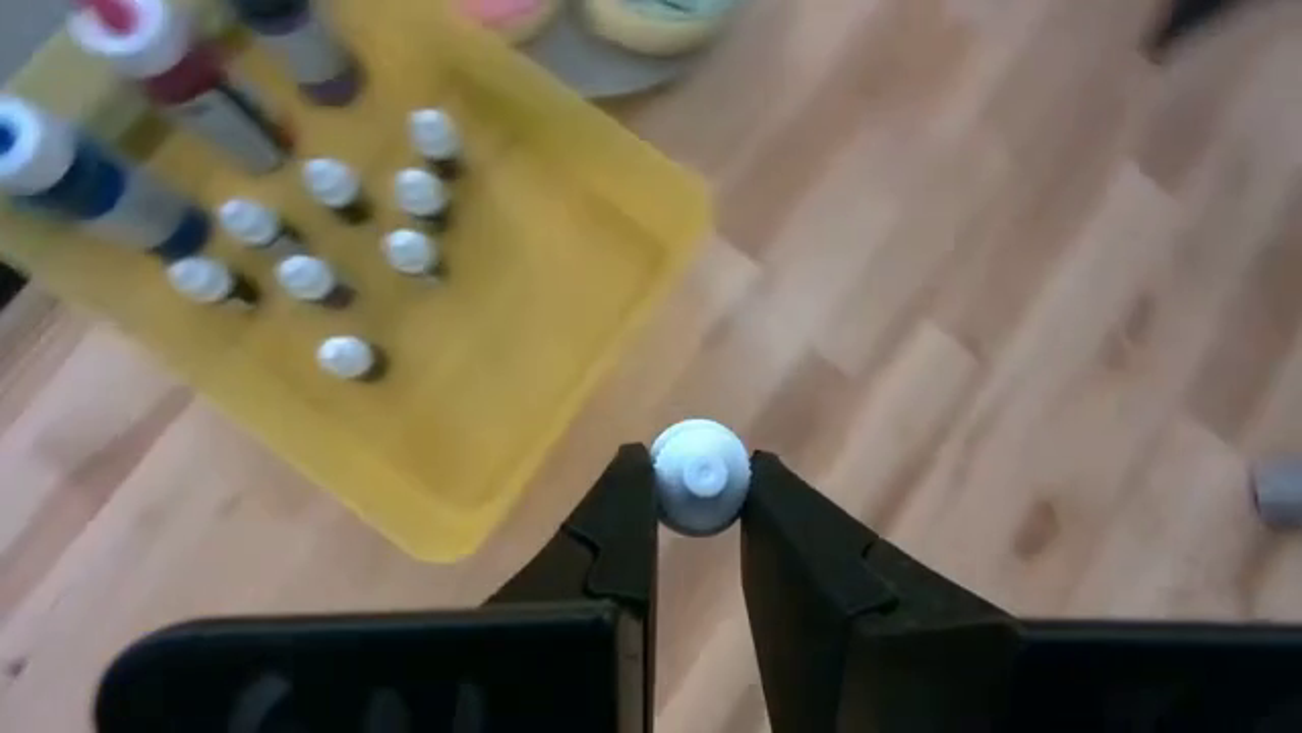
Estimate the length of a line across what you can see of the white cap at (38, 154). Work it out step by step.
Real size ≈ 2.8 cm
Edges: (38, 108), (38, 192)
Size in pixels = 192 - 108 = 84 px
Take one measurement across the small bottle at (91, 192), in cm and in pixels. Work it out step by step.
Real size ≈ 2.8 cm
Edges: (77, 220), (110, 155)
Size in pixels = √((110 - 77)² + (220 - 155)²) = 73 px
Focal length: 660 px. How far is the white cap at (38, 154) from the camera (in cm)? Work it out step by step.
Depth = focal length · real size / size in pixels = 660 · 2.8 / 84 = 22.0 cm
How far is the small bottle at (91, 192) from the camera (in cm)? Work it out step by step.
Depth = focal length · real size / size in pixels = 660 · 2.8 / 73 = 25.3 cm
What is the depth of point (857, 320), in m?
0.336
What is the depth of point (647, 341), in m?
0.325
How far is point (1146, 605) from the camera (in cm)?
33.2
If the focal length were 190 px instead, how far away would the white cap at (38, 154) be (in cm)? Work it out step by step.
Depth = focal length · real size / size in pixels = 190 · 2.8 / 84 = 6.3 cm
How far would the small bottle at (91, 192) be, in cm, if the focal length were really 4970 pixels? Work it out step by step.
Depth = focal length · real size / size in pixels = 4970 · 2.8 / 73 = 190.6 cm
